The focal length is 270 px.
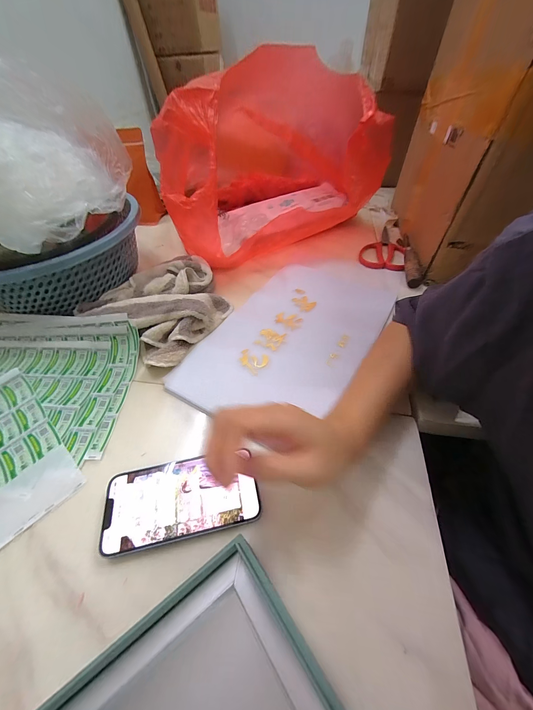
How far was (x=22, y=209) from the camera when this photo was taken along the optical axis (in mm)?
312

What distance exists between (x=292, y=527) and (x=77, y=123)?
542mm

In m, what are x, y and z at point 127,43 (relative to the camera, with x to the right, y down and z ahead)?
(-0.806, -1.808, 1.552)

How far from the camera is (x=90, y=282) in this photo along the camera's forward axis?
1.356 feet

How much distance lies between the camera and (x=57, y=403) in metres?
0.337

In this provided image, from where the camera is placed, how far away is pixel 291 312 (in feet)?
1.426

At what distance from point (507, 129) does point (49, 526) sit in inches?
25.62

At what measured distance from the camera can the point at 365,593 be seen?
0.220 meters

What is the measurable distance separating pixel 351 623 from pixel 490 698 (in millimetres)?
219

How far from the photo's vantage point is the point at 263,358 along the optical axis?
0.379 m

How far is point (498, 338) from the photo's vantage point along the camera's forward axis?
0.184 metres

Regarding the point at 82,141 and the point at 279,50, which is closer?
the point at 82,141

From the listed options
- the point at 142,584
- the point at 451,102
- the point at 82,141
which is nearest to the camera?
the point at 142,584

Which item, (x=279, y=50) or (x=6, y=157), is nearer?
(x=6, y=157)

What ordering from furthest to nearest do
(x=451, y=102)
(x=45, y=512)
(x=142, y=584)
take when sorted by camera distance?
(x=451, y=102) > (x=45, y=512) > (x=142, y=584)

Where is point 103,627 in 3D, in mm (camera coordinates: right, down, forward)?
(-127, 213, 209)

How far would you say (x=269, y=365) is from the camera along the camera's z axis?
14.60 inches

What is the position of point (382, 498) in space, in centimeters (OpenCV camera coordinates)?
(11.5, 14.3, 26.5)

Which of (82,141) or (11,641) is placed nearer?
(11,641)

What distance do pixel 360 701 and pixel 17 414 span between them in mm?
427

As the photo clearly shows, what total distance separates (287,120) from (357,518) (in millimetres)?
755

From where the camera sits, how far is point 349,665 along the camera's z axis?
7.79 inches

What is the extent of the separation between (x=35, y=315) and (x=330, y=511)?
486mm
